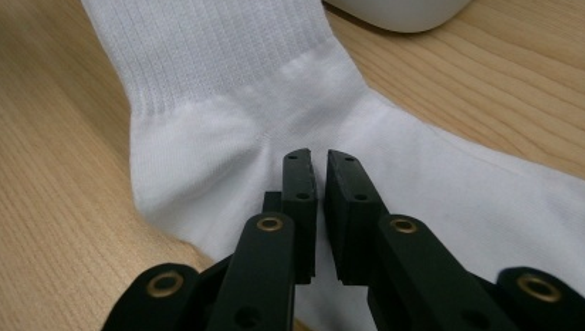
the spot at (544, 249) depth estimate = 8.7 centimetres
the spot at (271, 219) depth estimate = 7.2 centimetres
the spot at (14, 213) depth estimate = 11.7 centimetres
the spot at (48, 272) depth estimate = 10.6 centimetres
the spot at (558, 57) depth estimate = 14.2 centimetres
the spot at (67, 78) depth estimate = 14.9 centimetres
